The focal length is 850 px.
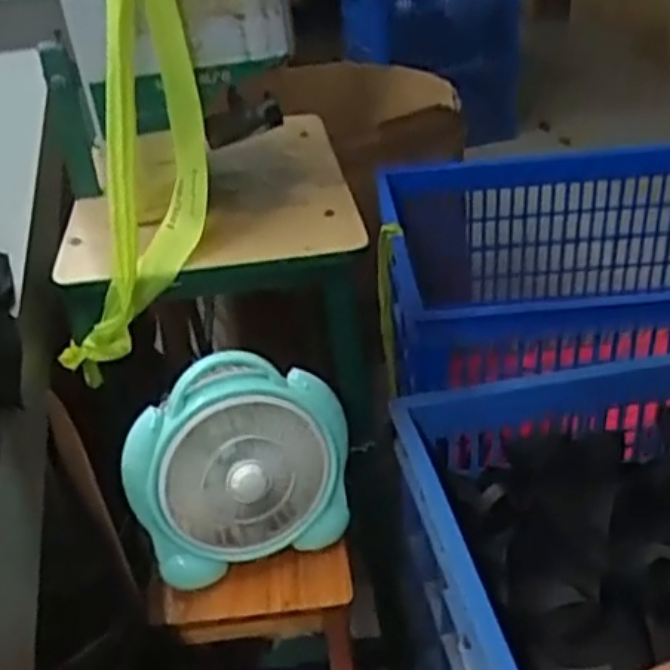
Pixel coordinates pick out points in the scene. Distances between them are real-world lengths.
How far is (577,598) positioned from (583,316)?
0.458 m

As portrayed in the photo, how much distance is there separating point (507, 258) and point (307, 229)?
0.930m

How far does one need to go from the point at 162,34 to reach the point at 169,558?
54.2cm

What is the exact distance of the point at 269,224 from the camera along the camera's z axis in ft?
3.234

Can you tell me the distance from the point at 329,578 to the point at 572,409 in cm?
43.2

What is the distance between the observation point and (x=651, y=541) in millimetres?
952

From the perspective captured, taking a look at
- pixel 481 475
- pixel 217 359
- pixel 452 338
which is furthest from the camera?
pixel 452 338

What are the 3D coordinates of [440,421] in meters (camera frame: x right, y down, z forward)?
(0.136, 0.112, 1.086)

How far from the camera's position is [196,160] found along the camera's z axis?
90.2cm

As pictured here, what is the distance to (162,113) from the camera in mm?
898

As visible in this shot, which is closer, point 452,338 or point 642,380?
point 642,380

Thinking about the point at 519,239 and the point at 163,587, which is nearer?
the point at 163,587

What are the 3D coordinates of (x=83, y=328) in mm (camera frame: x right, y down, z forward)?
(-279, -7, 942)

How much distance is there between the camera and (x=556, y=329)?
1.276m

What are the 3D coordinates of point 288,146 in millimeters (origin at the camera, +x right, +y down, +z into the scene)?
(-61, -247, 1116)

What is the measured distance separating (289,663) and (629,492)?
1.796 ft

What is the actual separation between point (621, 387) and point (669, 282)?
842 mm

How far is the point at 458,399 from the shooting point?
42.20 inches

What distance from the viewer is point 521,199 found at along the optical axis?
1778mm

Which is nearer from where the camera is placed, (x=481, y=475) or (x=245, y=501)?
(x=245, y=501)

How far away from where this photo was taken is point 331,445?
0.902 meters

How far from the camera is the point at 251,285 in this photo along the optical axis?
0.913 meters

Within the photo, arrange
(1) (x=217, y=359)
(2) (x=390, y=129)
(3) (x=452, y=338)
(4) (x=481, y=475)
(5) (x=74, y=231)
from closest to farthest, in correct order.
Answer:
1. (1) (x=217, y=359)
2. (5) (x=74, y=231)
3. (4) (x=481, y=475)
4. (3) (x=452, y=338)
5. (2) (x=390, y=129)
